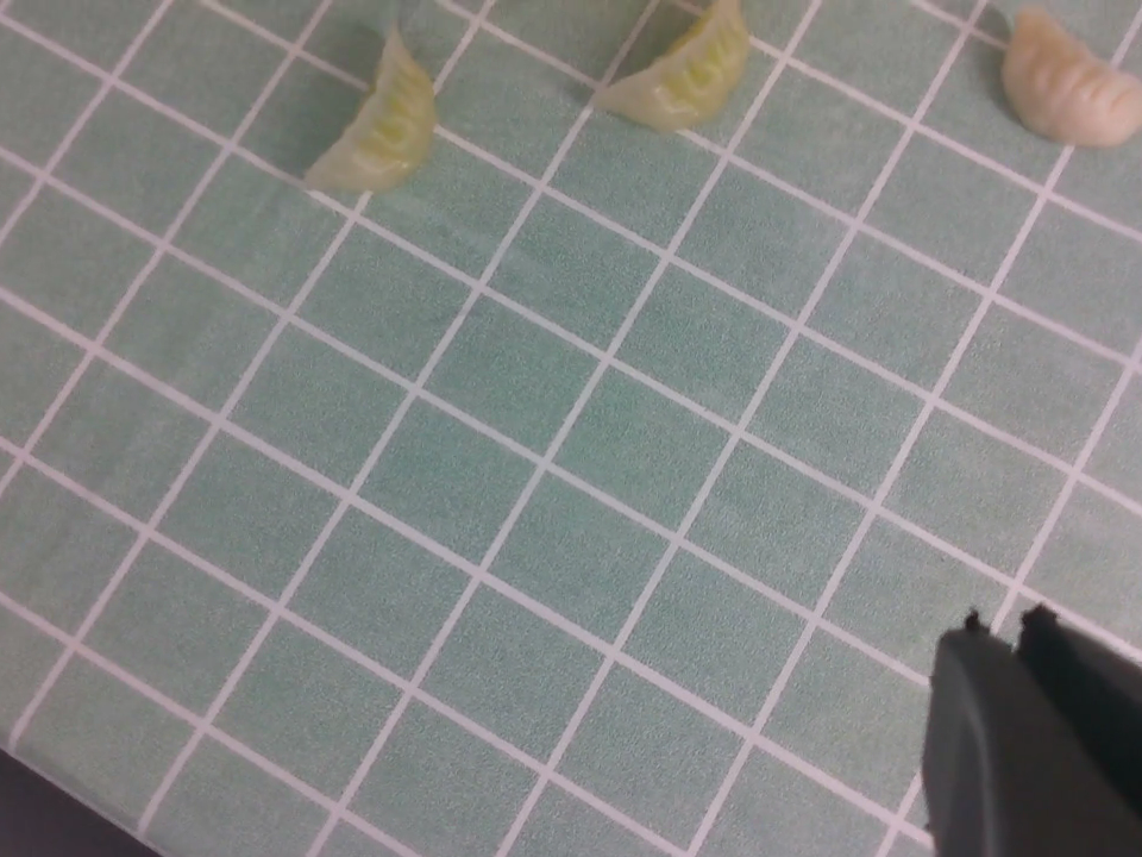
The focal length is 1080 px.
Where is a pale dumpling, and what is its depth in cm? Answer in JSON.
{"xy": [1084, 105], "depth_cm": 34.0}
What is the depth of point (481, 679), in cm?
32.9
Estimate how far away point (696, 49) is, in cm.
34.0
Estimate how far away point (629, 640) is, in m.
0.330
